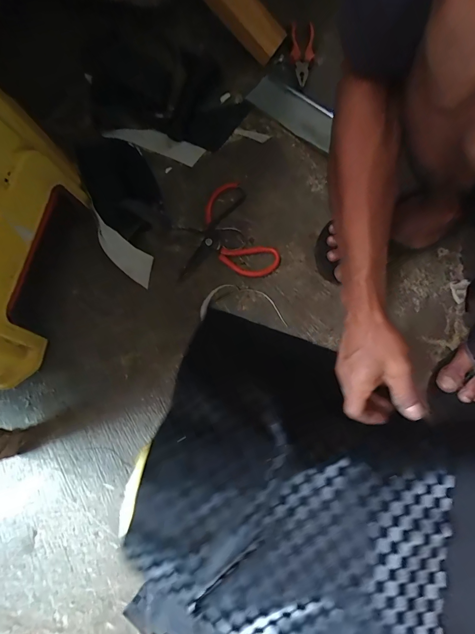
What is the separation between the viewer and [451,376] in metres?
0.496

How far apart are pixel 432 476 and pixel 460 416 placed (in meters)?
0.178

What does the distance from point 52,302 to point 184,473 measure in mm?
326

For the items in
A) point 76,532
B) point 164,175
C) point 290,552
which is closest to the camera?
point 290,552

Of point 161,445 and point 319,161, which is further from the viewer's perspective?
point 319,161

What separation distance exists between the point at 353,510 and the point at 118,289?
1.437 feet

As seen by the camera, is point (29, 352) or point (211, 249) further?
point (211, 249)

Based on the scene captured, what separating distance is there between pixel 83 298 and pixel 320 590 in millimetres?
476

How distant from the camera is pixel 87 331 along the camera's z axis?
0.514 metres

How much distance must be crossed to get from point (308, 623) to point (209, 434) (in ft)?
0.663

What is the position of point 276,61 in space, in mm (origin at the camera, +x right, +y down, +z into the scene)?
(77, -506, 665)

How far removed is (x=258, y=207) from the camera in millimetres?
590

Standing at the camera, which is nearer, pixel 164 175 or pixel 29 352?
pixel 29 352

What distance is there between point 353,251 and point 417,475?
251 mm

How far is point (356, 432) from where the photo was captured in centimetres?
39.7

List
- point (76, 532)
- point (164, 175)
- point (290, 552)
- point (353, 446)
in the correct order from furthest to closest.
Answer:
point (164, 175) → point (76, 532) → point (353, 446) → point (290, 552)

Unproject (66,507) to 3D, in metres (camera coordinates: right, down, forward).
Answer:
(-0.239, 0.267, 0.471)

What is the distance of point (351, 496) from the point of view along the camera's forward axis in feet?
1.148

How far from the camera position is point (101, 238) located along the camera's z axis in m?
0.526

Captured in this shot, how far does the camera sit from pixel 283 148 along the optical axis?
2.001ft

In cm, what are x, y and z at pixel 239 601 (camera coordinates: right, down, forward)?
(0.2, 28.3, 33.5)

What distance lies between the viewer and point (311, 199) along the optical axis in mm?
594

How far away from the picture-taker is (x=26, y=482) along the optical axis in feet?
1.561
